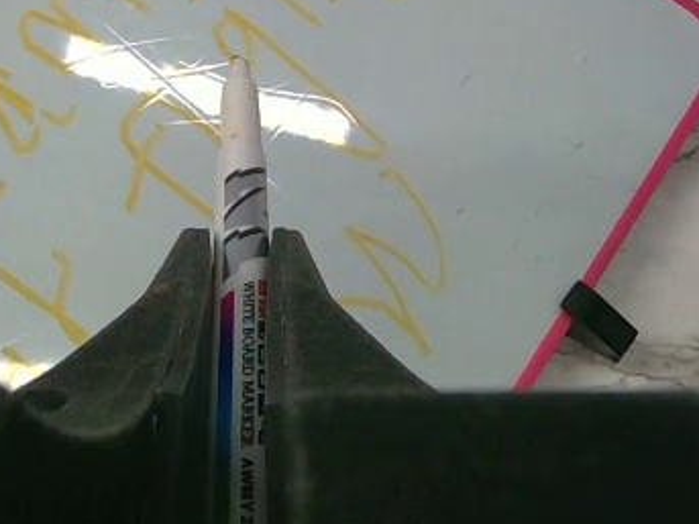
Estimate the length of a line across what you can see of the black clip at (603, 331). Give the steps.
Physical size ≈ 3.0 cm
Endpoints: (565, 298), (625, 350)
Size in pixels = √((625 − 565)² + (350 − 298)²) = 79 px
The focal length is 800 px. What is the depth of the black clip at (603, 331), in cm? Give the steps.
Depth = focal length × physical size ÷ size in pixels = 800 × 3.0 ÷ 79 = 30.4 cm
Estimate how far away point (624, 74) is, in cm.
33.1
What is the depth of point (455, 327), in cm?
30.7
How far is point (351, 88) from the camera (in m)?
0.324
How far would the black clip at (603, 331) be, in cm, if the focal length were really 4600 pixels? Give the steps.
Depth = focal length × physical size ÷ size in pixels = 4600 × 3.0 ÷ 79 = 174.7 cm
